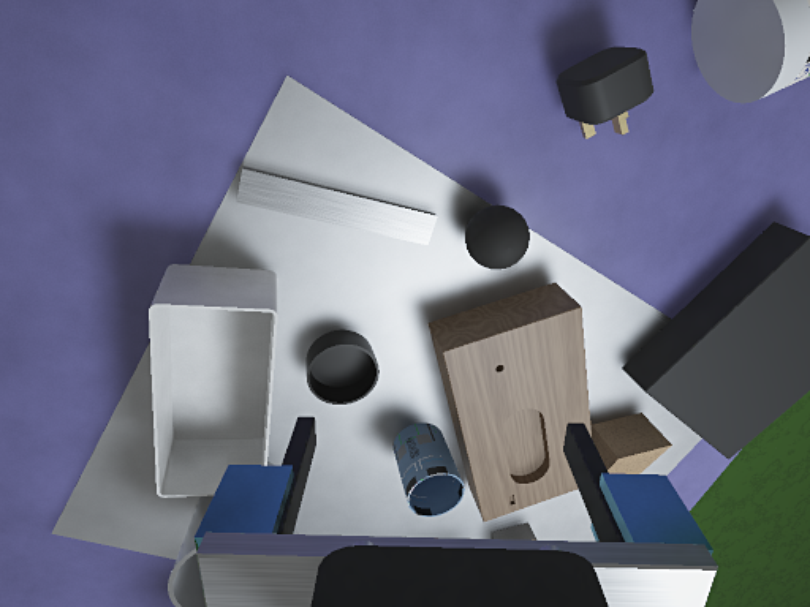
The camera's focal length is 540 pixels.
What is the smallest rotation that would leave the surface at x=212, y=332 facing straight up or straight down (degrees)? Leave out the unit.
0
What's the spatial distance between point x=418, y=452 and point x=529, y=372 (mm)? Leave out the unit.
98
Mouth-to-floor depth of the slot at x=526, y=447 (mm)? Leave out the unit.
9
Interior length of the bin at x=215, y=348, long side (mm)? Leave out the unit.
129
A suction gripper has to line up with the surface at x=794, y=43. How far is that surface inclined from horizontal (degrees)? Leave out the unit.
3
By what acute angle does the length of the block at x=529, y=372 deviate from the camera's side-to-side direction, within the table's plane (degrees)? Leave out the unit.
77
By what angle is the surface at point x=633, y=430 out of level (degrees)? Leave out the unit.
90
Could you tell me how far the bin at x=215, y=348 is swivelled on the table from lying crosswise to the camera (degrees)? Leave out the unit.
80
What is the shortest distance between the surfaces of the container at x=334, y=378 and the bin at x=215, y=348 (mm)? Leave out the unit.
22
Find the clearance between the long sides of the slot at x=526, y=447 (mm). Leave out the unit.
32
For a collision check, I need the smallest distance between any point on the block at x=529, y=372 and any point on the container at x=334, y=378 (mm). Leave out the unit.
41
